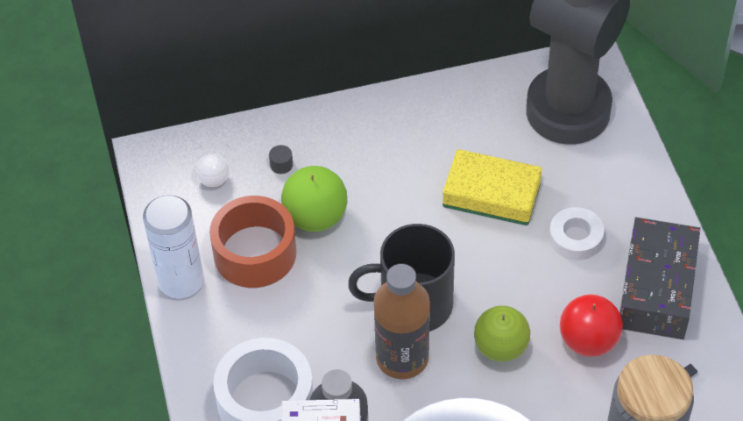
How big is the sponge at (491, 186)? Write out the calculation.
True span ≈ 10.5 cm
Edges: (448, 177), (536, 196)
Apparent span = sqrt((536 - 448)^2 + (196 - 177)^2) = 90 px
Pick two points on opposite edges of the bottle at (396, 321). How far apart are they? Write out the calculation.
True span ≈ 5.7 cm
Edges: (374, 321), (428, 321)
Apparent span = 428 - 374 = 54 px
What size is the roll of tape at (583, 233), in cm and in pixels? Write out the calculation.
True span ≈ 6.1 cm
Edges: (549, 233), (603, 233)
Apparent span = 603 - 549 = 54 px
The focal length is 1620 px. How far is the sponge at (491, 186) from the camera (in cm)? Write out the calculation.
Depth = focal length * true span / apparent span = 1620 * 10.5 / 90 = 189.0 cm
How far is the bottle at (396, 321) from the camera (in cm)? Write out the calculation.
Depth = focal length * true span / apparent span = 1620 * 5.7 / 54 = 171.0 cm
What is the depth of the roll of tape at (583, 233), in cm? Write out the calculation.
Depth = focal length * true span / apparent span = 1620 * 6.1 / 54 = 183.0 cm
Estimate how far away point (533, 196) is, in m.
1.884
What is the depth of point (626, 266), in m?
1.860
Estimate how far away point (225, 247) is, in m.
1.887
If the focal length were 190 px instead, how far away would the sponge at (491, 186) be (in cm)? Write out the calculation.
Depth = focal length * true span / apparent span = 190 * 10.5 / 90 = 22.2 cm
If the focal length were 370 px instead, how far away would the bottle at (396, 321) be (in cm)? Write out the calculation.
Depth = focal length * true span / apparent span = 370 * 5.7 / 54 = 39.1 cm
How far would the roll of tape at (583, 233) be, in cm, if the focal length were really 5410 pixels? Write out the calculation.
Depth = focal length * true span / apparent span = 5410 * 6.1 / 54 = 611.1 cm
